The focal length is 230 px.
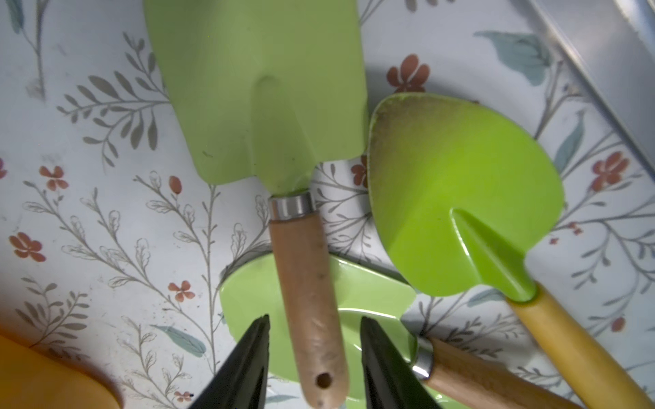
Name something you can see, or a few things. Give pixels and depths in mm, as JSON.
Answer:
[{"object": "green shovel", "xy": [262, 89], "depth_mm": 86}]

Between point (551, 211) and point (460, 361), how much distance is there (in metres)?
0.08

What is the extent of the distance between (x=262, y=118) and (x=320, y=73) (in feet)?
0.09

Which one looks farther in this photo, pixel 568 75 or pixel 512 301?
pixel 512 301

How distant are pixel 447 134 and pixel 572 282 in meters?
0.11

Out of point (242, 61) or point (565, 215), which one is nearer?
point (242, 61)

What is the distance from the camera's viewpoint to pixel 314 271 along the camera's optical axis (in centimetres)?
9.6

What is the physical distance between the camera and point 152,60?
0.09 metres

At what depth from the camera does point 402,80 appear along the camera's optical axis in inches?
3.48

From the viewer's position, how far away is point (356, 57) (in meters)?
0.08

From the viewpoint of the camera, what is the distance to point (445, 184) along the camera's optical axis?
0.307 feet

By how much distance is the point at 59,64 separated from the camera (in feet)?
0.29

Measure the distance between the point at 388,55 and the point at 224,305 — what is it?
0.14 meters

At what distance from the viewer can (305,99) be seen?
87 mm

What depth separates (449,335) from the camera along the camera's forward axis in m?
0.13

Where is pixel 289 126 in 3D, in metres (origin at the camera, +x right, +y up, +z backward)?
(-0.011, 0.027, -0.090)

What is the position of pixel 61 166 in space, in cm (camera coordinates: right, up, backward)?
(-11.5, 1.4, -10.3)
